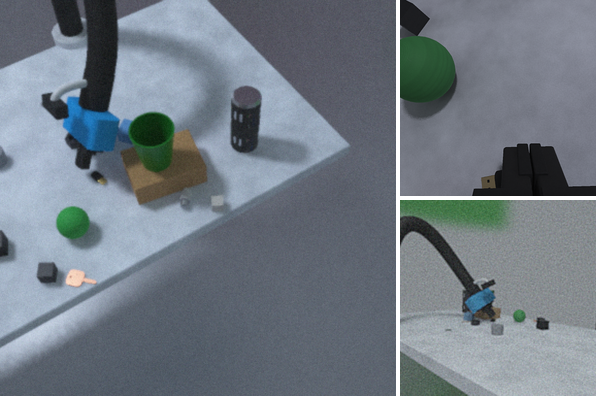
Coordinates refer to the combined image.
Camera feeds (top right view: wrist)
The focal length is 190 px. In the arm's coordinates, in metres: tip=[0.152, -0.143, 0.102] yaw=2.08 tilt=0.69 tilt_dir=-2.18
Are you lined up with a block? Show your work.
Block: pixel (408, 16)
Where the gripper would land if lowered straight down: (538, 158)
Gap right in the picture ≈ -0.130 m
Gap up in the picture ≈ 0.146 m
Picture right, in the arm's axes = (cos(yaw), sin(yaw)) = (cos(2.08), sin(2.08)) = (-0.487, 0.873)
Picture up, in the arm's axes = (-sin(yaw), cos(yaw)) = (-0.873, -0.487)
Move = gap right × picture right + gap up × picture up = -0.130 × (-0.487, 0.873) + 0.146 × (-0.873, -0.487) = (-0.064, -0.185) m
Goal = tip + move = (0.152, -0.143) + (-0.064, -0.185) = (0.088, -0.328) m
Length of the move = √((-0.064)² + (-0.185)²) = 0.196 m
Lined up (within 0.02 m)? 0.196 ≥ 0.02, so no
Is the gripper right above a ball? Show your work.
Ball: pixel (418, 69)
Where the gripper would land if lowered straight down: (538, 158)
Gap right in the picture ≈ -0.075 m
Gap up in the picture ≈ 0.063 m
Picture right, in the arm's axes = (cos(yaw), sin(yaw)) = (cos(2.08), sin(2.08)) = (-0.487, 0.873)
Picture up, in the arm's axes = (-sin(yaw), cos(yaw)) = (-0.873, -0.487)
Move = gap right × picture right + gap up × picture up = -0.075 × (-0.487, 0.873) + 0.063 × (-0.873, -0.487) = (-0.018, -0.096) m
Goal = tip + move = (0.152, -0.143) + (-0.018, -0.096) = (0.134, -0.239) m
Length of the move = √((-0.018)² + (-0.096)²) = 0.098 m
Lined up (within 0.02 m)? 0.098 ≥ 0.02, so no
